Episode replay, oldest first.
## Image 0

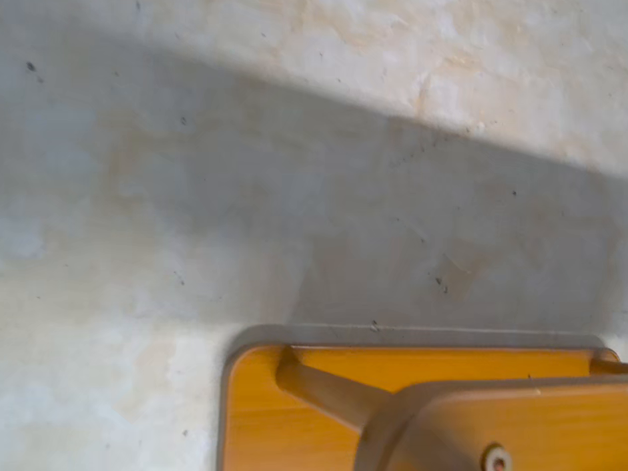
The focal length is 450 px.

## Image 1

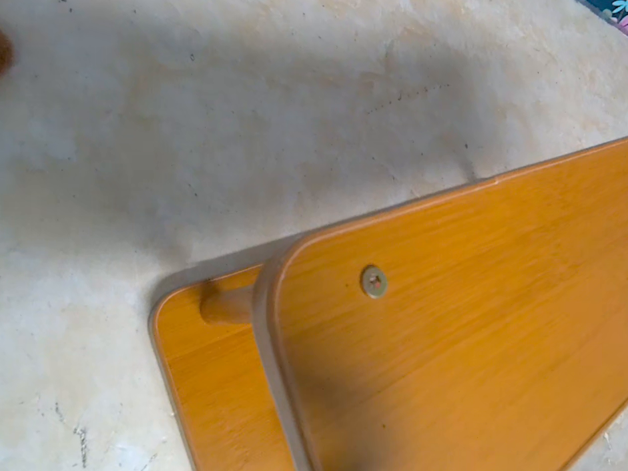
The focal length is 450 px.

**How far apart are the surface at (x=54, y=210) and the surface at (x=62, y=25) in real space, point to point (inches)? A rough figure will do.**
3

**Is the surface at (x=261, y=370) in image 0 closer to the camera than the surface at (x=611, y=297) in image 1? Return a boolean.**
False

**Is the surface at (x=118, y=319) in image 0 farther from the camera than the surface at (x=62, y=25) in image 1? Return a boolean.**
False

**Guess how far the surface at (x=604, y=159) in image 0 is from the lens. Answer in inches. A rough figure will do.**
14

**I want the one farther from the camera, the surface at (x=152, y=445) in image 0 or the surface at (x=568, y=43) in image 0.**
surface at (x=568, y=43) in image 0

